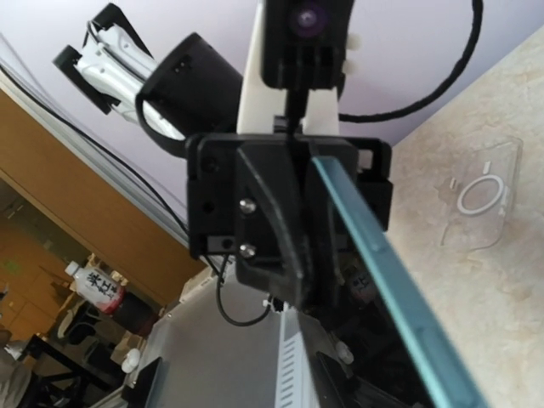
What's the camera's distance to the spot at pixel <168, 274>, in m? 1.625 meters
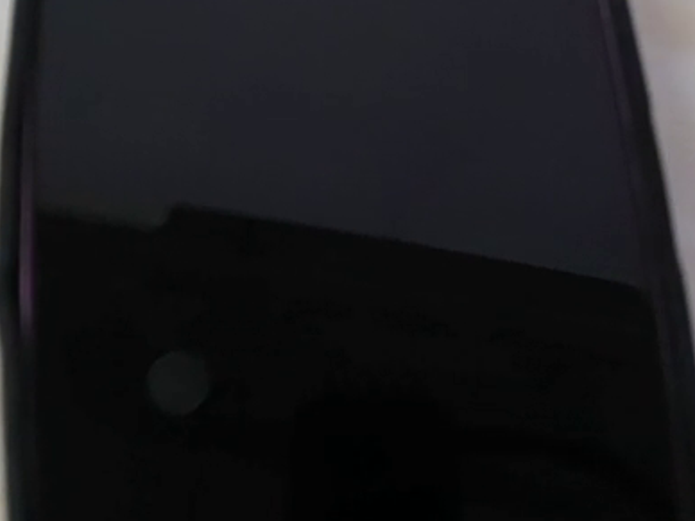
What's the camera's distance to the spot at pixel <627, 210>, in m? 0.103 meters
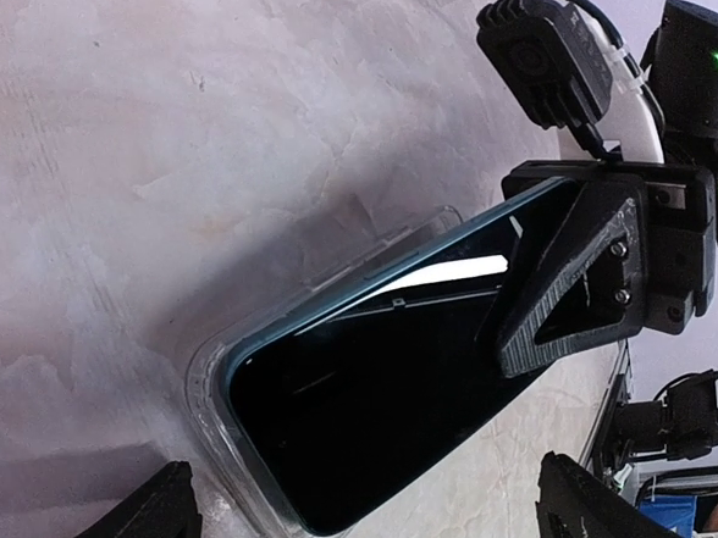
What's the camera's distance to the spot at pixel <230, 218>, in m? 0.124 meters
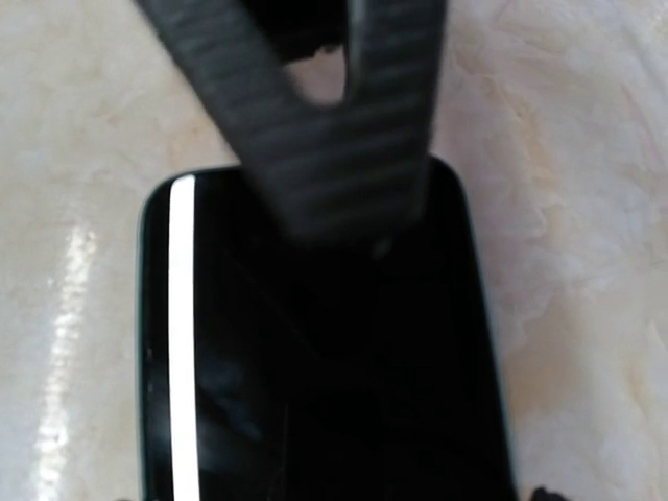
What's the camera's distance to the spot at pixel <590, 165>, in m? 0.197 meters
